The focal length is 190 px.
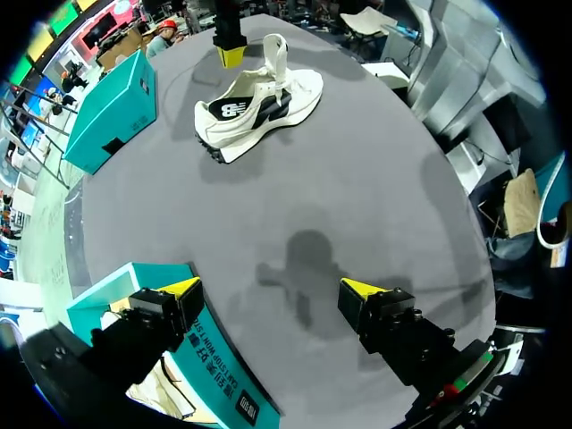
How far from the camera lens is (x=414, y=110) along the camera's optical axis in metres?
0.554

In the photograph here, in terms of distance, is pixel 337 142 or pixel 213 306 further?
pixel 337 142

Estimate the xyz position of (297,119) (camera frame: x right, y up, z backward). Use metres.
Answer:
(0.034, 0.186, -0.339)

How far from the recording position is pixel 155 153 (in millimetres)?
360

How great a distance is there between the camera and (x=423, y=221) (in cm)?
29.0

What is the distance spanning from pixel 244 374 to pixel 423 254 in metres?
0.388

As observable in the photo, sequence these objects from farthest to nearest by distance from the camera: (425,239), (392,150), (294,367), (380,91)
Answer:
(380,91) > (392,150) > (425,239) > (294,367)

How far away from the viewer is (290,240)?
0.299 meters

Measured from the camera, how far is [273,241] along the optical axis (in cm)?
30.0

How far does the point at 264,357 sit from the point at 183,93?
654 millimetres

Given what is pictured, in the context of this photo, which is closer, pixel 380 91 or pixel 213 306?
pixel 213 306

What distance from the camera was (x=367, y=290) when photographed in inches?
3.35

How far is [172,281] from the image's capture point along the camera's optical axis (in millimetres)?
225

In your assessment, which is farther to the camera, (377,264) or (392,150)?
(392,150)

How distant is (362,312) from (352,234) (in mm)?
233

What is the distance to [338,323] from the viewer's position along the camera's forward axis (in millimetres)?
262

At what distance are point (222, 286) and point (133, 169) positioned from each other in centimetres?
35.9

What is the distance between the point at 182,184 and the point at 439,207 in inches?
20.83

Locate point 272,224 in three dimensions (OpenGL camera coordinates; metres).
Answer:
(-0.013, -0.017, -0.307)

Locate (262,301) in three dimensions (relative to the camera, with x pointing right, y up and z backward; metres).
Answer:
(-0.028, -0.140, -0.278)

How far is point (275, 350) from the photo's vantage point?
0.256 m

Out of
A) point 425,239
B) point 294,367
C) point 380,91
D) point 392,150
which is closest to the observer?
point 294,367

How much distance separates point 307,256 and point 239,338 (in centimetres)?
18.3
